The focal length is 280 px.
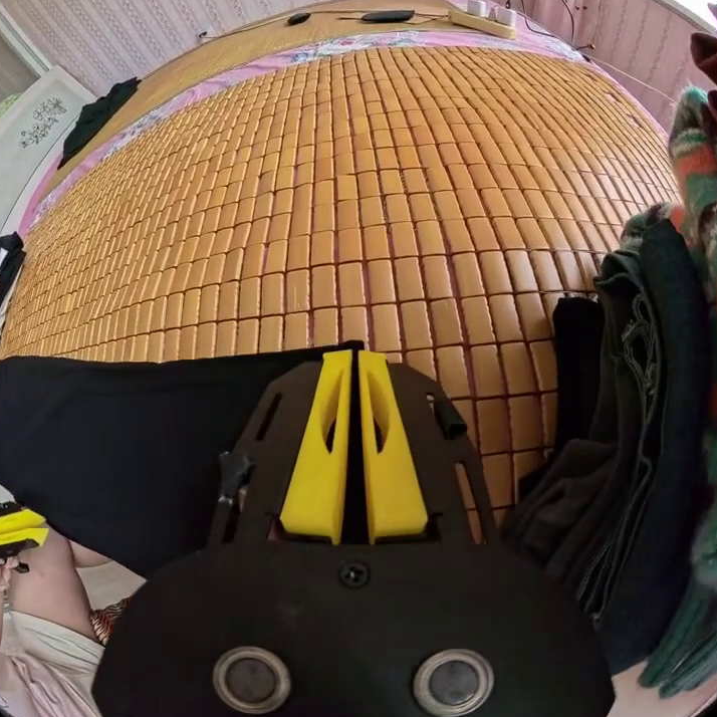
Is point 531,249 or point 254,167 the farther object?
point 254,167

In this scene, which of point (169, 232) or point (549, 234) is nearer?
point (549, 234)

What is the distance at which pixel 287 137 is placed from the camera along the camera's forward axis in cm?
27.5

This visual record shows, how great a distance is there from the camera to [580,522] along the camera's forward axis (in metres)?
0.10

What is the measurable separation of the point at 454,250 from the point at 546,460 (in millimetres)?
164

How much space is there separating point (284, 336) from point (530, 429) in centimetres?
18.5

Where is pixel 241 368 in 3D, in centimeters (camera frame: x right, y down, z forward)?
(-8.9, 0.7, 20.4)

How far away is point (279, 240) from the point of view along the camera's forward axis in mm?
233

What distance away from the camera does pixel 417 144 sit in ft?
0.78

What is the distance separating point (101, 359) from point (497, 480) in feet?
1.32

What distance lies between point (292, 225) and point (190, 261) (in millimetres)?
115

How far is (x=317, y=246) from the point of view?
0.22 m

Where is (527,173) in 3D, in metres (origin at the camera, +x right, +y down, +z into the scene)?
(0.164, -0.177, 0.209)

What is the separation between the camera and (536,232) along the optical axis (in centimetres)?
19.3

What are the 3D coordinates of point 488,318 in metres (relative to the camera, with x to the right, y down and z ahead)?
(0.091, -0.027, 0.184)

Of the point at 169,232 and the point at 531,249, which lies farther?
the point at 169,232

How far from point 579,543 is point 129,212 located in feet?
1.96

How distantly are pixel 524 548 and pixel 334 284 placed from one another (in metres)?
0.22

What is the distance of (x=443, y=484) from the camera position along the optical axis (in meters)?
0.07

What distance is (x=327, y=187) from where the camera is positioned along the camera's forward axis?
240 mm

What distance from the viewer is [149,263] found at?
0.866ft
